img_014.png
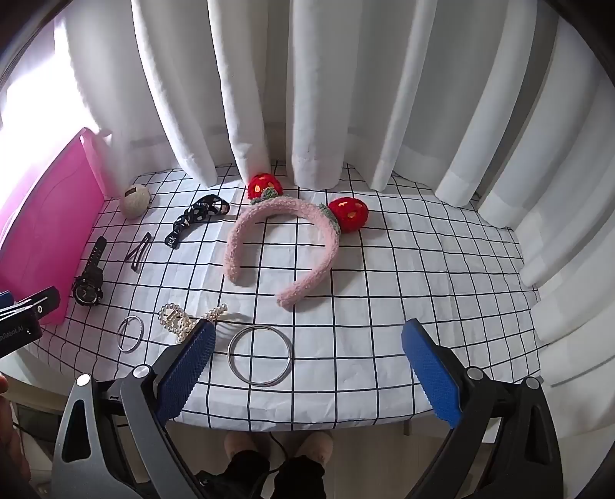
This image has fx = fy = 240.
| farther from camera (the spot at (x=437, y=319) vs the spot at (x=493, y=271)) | The spot at (x=493, y=271). |
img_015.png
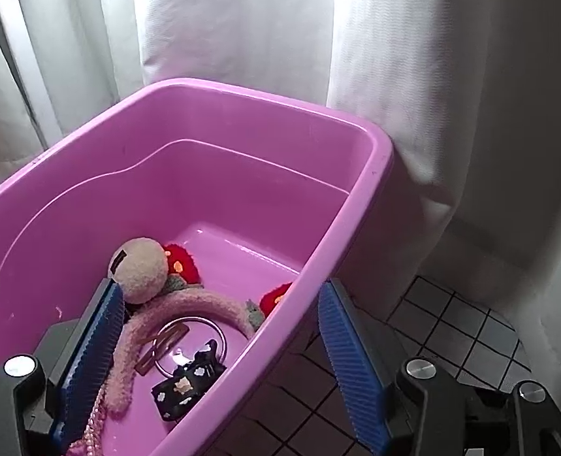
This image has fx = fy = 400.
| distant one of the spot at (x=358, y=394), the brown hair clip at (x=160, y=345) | The brown hair clip at (x=160, y=345). |
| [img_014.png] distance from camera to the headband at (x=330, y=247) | 30.1 cm. |
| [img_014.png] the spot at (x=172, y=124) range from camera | 27.0 cm. |
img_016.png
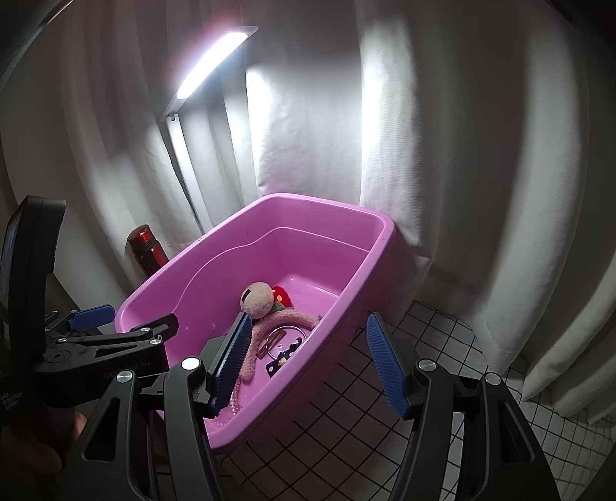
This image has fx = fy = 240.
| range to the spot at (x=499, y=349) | 25.1 cm. |
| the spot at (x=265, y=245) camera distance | 44.7 cm. |
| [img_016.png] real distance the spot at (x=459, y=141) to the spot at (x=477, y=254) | 17.2 cm. |
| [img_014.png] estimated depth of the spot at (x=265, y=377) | 23.5 cm. |
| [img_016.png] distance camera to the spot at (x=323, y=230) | 40.2 cm. |
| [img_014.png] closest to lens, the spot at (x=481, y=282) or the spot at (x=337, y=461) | The spot at (x=481, y=282). |
